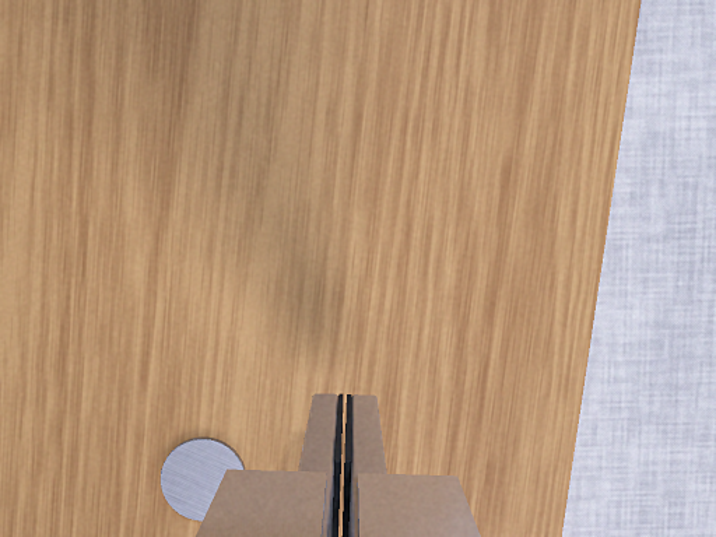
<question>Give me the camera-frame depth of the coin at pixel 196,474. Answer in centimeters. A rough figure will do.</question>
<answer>16cm</answer>
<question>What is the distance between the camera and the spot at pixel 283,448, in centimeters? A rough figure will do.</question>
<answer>17cm</answer>
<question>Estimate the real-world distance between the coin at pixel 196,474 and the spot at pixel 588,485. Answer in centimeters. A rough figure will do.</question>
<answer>11cm</answer>
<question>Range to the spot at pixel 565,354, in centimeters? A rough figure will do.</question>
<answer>16cm</answer>
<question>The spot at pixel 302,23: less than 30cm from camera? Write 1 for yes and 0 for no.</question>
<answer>1</answer>
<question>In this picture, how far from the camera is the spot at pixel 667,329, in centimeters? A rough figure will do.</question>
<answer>17cm</answer>
